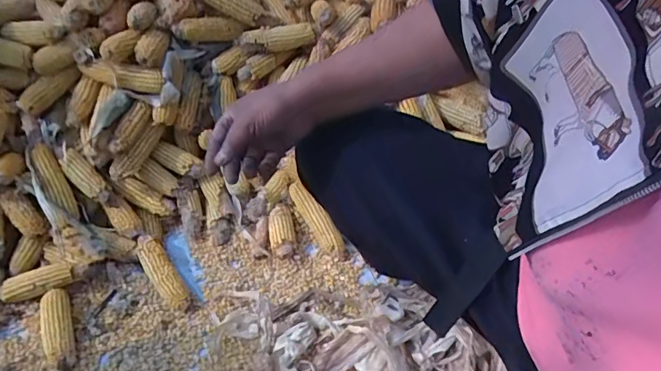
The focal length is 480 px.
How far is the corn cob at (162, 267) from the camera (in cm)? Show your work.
Edge pixels: (139, 236), (183, 308)
Actual span ≈ 16.7 cm
Apparent span = √((183 - 139)² + (308 - 236)²) = 84 px
Depth = focal length × actual span / apparent span = 480 × 16.7 / 84 = 95.4 cm
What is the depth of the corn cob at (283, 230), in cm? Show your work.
Edge pixels: (280, 203), (283, 257)
Actual span ≈ 11.7 cm
Apparent span = √((283 - 280)² + (257 - 203)²) = 54 px
Depth = focal length × actual span / apparent span = 480 × 11.7 / 54 = 104.0 cm
